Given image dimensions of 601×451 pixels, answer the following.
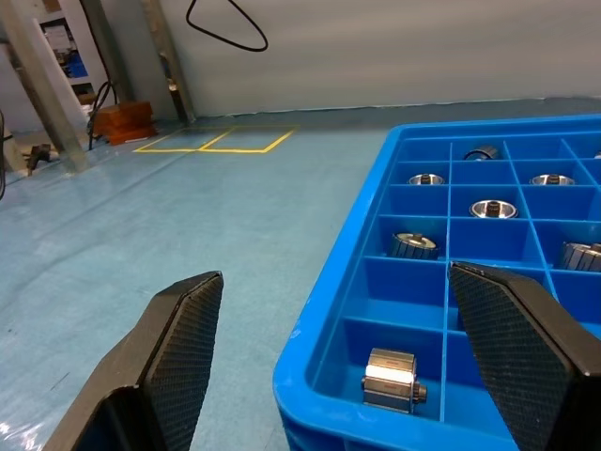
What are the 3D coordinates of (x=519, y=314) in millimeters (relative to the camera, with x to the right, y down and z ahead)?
(43, 17, 73)

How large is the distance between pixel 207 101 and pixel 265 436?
2.652 feet

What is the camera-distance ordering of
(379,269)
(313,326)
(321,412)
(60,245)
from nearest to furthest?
(321,412) → (313,326) → (379,269) → (60,245)

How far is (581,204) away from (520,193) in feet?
0.15

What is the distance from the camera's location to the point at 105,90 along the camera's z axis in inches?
34.17

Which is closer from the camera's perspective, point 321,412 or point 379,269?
point 321,412

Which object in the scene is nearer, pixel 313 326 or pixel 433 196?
pixel 313 326

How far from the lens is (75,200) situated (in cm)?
52.3

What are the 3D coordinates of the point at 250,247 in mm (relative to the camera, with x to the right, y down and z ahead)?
(-48, 19, 346)

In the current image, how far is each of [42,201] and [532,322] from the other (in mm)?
631

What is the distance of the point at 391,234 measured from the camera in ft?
0.90

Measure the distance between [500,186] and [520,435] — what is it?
252mm

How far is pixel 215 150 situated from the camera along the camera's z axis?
0.63 meters

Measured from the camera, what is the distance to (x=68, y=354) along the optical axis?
0.26m

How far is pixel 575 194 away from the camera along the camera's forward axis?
0.27 metres

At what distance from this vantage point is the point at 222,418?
0.643ft

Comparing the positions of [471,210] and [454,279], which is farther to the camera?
[471,210]

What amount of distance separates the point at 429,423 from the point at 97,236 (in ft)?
1.33

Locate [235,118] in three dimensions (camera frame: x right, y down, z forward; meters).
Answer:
(-0.142, -0.231, 0.796)

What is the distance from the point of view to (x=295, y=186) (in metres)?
0.45

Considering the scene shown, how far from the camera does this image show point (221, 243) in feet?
1.18

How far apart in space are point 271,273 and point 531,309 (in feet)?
0.80

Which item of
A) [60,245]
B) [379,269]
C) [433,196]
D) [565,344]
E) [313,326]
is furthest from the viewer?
[60,245]
